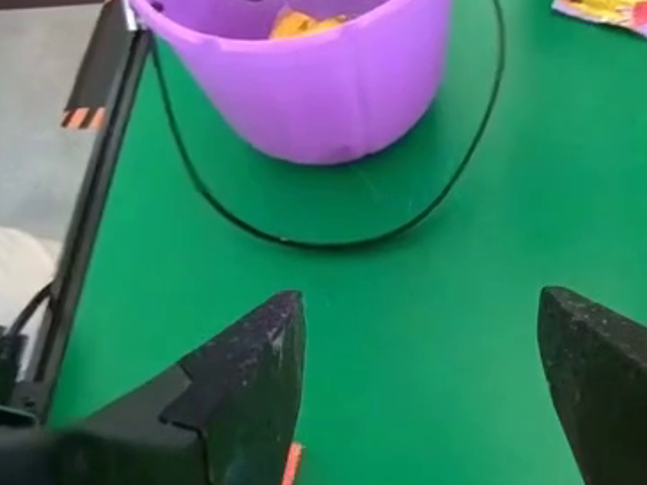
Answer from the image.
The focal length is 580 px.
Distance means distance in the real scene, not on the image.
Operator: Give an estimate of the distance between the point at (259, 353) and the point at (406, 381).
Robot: ~23.8 centimetres
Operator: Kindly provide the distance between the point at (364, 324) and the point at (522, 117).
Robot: ~16.9 centimetres
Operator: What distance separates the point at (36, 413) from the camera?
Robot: ~32.6 centimetres
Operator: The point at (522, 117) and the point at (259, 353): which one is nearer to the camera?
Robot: the point at (259, 353)
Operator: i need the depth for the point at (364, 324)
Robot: ~32.1 centimetres
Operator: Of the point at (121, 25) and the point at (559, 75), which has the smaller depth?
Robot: the point at (559, 75)
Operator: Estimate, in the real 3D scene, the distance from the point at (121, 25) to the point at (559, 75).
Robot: ~161.6 centimetres
